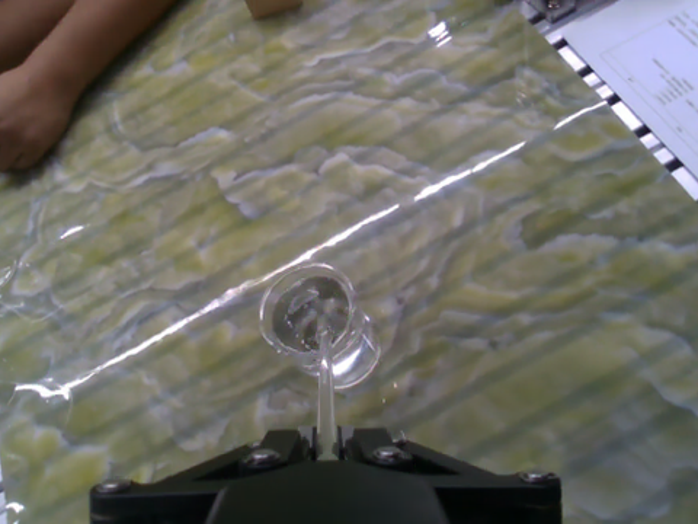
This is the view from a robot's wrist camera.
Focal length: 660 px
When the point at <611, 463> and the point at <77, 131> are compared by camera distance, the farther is the point at <77, 131>.
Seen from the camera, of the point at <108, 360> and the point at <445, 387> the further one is the point at <108, 360>.
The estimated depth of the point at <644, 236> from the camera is 503 mm.
